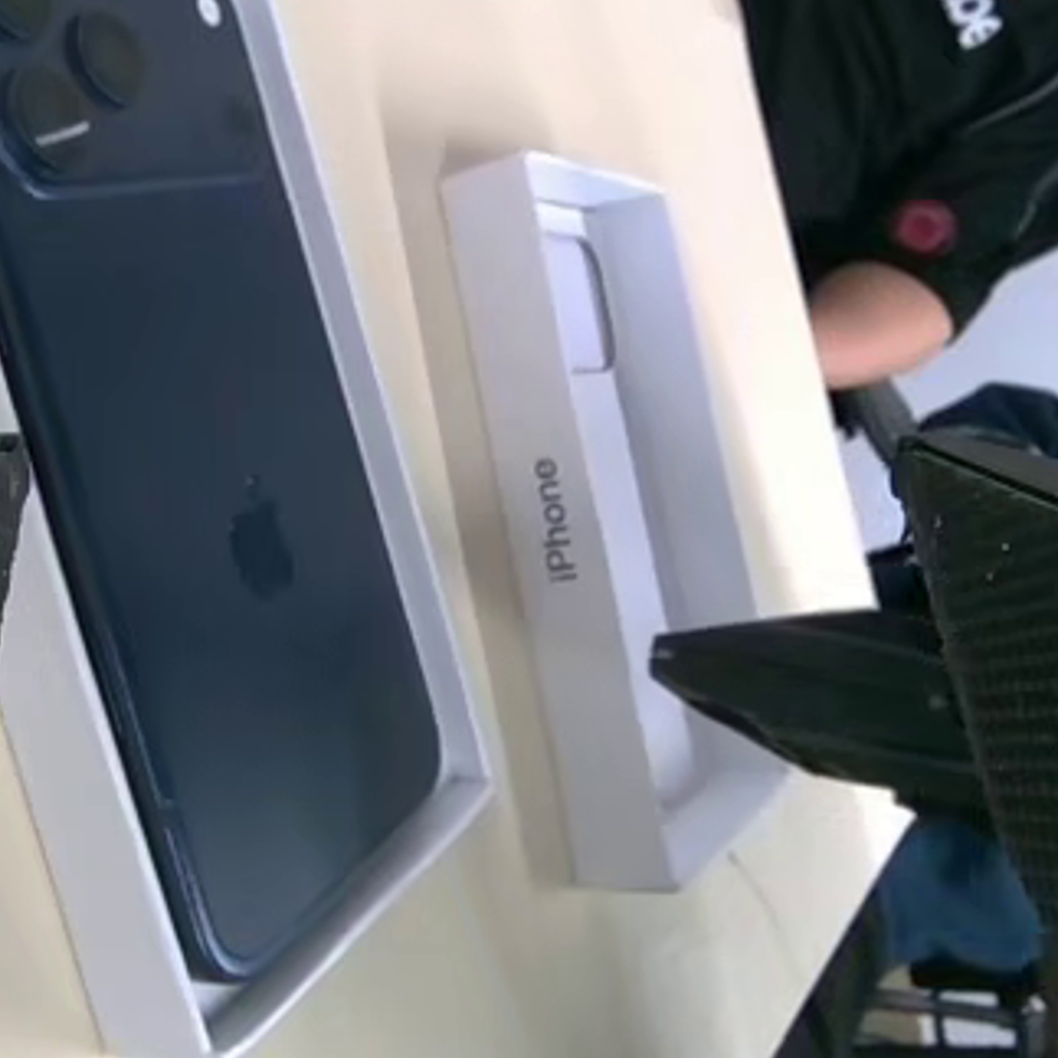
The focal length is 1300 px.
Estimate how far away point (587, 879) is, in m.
0.297
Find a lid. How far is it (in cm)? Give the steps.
Pixel: (594, 558)
Opposite edges: (553, 158), (693, 878)
Size in the image = √((693 - 553)² + (878 - 158)²) = 733 px
Real size ≈ 18.1 cm
Depth = focal length × real size / size in the image = 1300 × 18.1 / 733 = 32.1 cm
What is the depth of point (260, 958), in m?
0.184
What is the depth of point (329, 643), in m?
0.214
